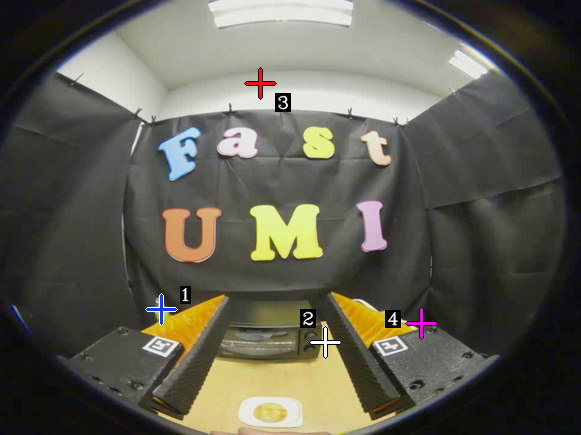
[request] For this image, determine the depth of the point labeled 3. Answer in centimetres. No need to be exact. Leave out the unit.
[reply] 138
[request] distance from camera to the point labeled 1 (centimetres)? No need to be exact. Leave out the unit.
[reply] 55
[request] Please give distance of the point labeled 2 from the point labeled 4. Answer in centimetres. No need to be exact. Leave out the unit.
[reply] 84
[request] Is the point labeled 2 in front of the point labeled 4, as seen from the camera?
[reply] Yes
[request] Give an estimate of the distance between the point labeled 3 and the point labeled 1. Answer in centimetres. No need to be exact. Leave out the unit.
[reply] 199
